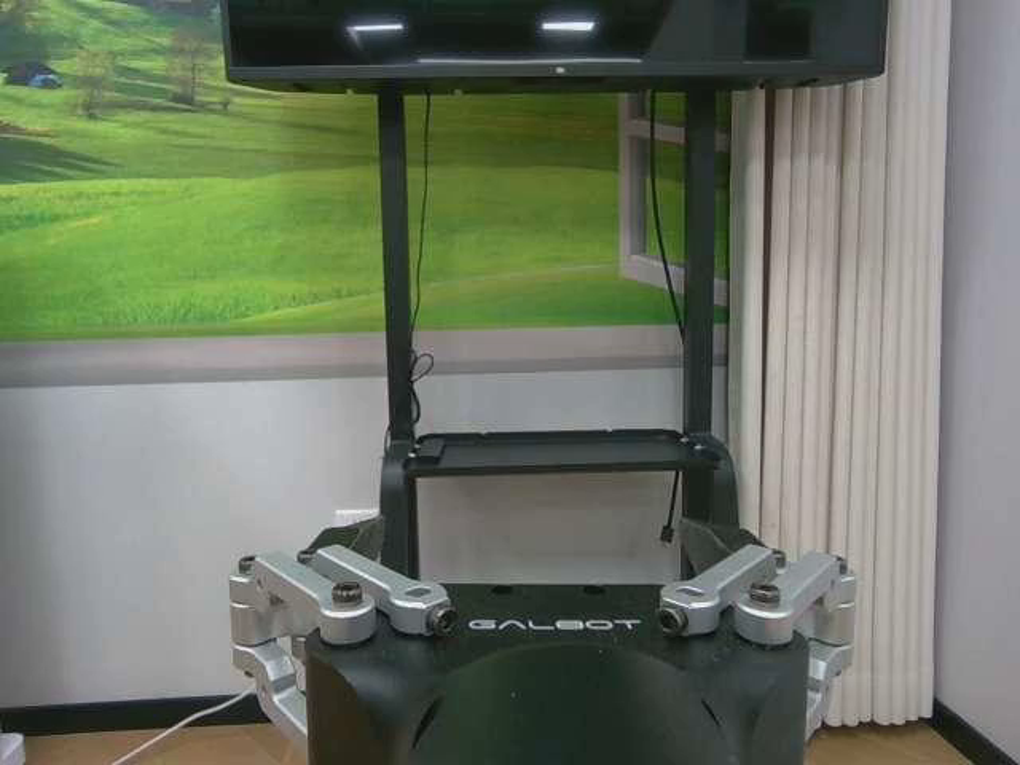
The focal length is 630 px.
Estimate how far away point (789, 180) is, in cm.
104.2
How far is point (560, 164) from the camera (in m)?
1.153
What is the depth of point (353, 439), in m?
1.189
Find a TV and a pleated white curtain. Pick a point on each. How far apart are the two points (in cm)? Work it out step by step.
TV: at (550, 39), depth ~ 88.6 cm
Pleated white curtain: at (829, 353), depth ~ 107.3 cm
Offset in the image plane ~ 66.4 cm
Depth offset = 107.3 - 88.6 = 18.7 cm
Distance = sqrt(offset in the image plane**2 + depth offset**2) = sqrt(66.4**2 + 18.7**2) = 69.0 cm
